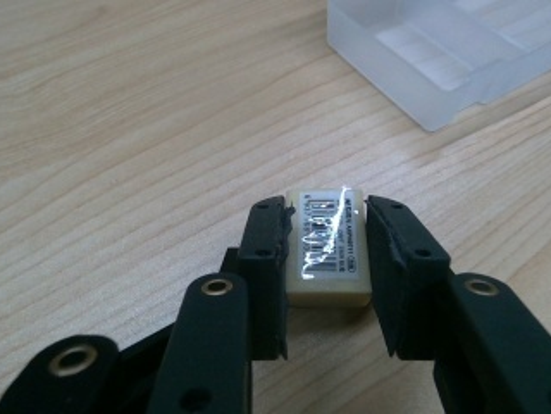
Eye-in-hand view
Measure how much further back the point at (455, 56) is relative to the point at (142, 249).

Around 4.1 cm, I think.

how far is the small white eraser near (326, 247) from the point at (57, 126) in real life

Best guess: 12.5 cm.

So how far away from us is the small white eraser near (326, 247) in this picture?

I'd estimate 8.8 cm.

What's farther from the viewpoint: the point at (451, 23) or the point at (111, 206)?

I'd go with the point at (451, 23).

What's the straight distance from the point at (455, 56) over to the point at (328, 368)?

It comes to 14.3 cm.

